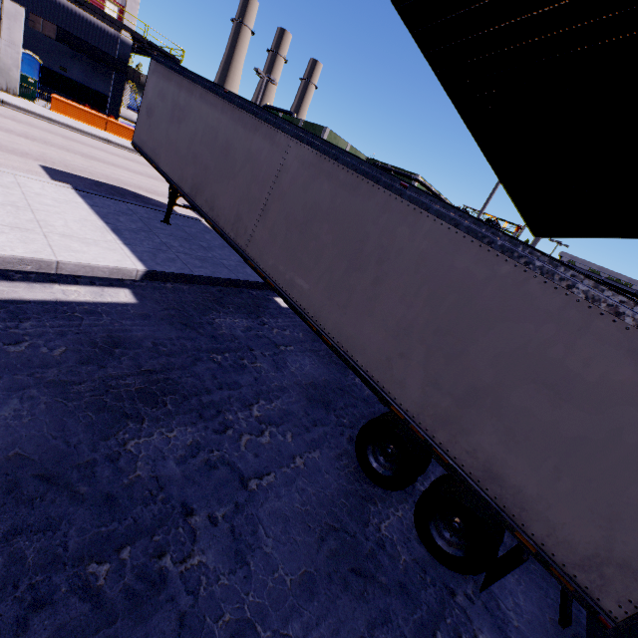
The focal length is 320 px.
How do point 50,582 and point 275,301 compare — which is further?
point 275,301

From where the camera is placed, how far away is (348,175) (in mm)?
5293

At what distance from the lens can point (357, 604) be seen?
3512 millimetres

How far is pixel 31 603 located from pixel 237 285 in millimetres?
6577

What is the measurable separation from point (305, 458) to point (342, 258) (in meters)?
3.25

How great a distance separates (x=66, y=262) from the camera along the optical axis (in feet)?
17.9

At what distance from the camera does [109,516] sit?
10.3ft

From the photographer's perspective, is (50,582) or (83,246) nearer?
(50,582)

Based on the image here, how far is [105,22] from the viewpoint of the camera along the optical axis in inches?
1056

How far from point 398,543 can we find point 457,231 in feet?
14.2

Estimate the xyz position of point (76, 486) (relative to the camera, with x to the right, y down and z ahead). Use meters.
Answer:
(-2.45, 1.69, 3.22)

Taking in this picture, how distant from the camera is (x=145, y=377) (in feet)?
15.7

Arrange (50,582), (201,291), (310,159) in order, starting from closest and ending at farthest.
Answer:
(50,582) < (310,159) < (201,291)

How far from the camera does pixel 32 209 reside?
21.9ft

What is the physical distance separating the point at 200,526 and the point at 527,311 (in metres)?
4.39

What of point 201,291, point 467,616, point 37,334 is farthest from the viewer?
point 201,291

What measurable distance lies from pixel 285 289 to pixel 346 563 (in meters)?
4.38

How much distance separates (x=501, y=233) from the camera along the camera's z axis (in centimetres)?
392

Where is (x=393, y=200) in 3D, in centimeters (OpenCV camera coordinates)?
(111, -177, 479)

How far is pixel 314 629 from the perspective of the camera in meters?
3.14

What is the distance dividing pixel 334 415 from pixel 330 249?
10.2 feet

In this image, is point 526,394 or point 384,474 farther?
point 384,474

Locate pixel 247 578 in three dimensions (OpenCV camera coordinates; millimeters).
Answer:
(-724, 2636, 3238)
